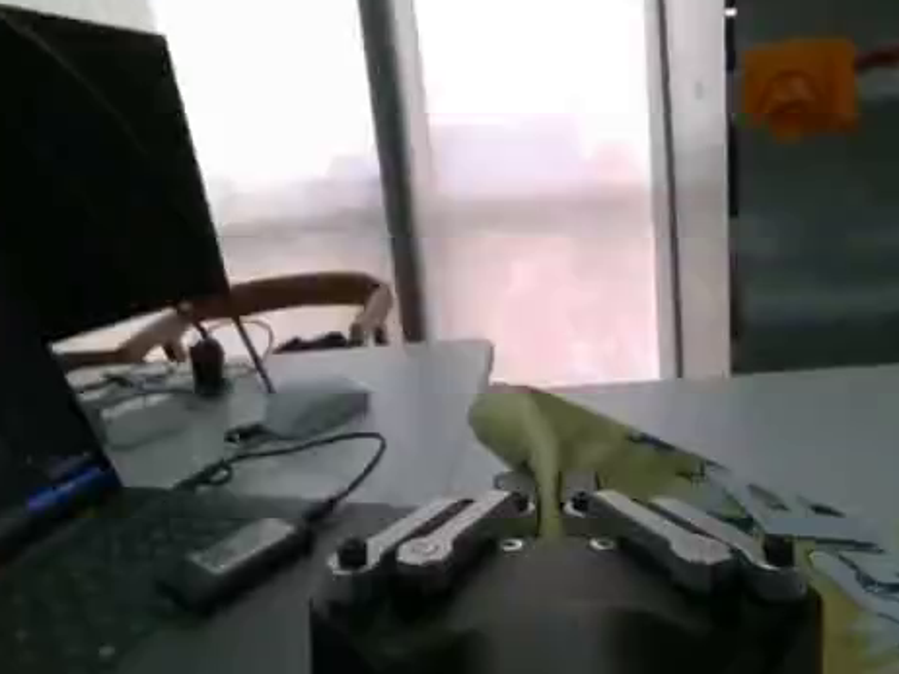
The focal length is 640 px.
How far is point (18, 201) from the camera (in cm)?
59.0
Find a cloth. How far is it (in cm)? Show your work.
Pixel: (800, 80)
Edge pixels: (796, 39), (802, 135)
Size in the image = sqrt((802 - 796)^2 + (135 - 39)^2) = 96 px
True size ≈ 15.1 cm
Depth = focal length * true size / size in the image = 640 * 15.1 / 96 = 100.7 cm
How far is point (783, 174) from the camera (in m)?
1.434
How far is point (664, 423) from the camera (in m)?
0.524
